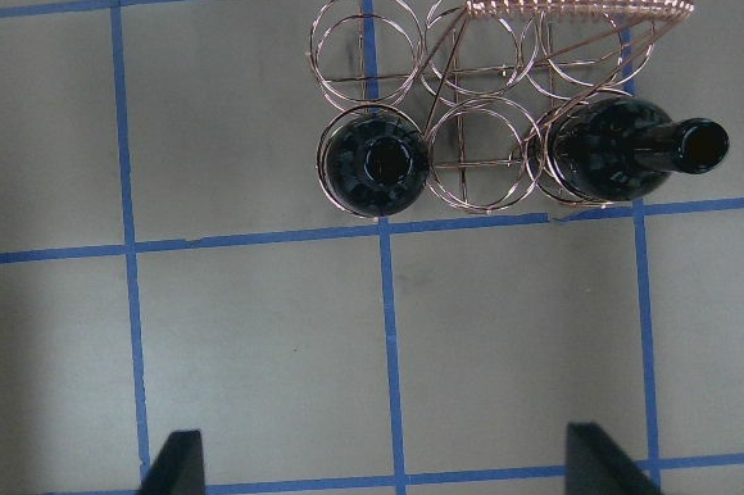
Could you tell me how far to the left or right the bottle at [613, 150] is from the fingers?
169 millimetres to the right
Does pointing the jaws straight at the bottle at [613, 150] require an upward or a downward shift in the gripper camera image?
Up
